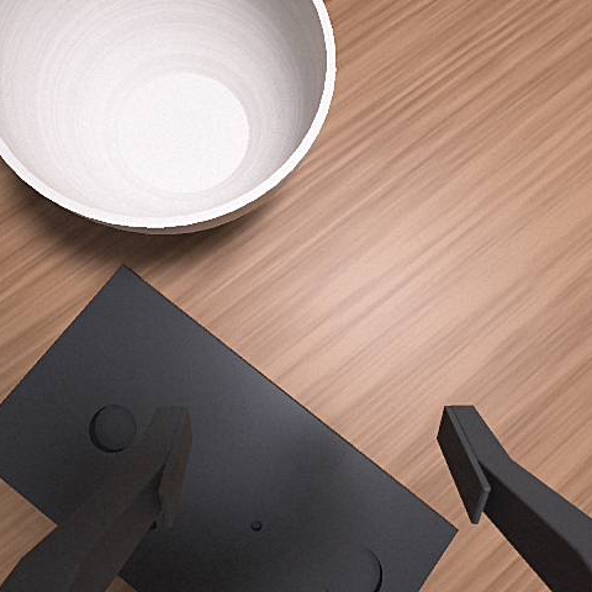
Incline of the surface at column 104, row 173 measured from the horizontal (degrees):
48
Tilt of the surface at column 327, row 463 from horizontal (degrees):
0
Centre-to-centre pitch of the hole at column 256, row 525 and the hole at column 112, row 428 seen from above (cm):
8
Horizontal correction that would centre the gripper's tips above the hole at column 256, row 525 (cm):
6
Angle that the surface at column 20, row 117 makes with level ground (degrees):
71
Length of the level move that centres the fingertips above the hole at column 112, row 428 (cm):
9
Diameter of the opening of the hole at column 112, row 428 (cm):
2
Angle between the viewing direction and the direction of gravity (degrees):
9
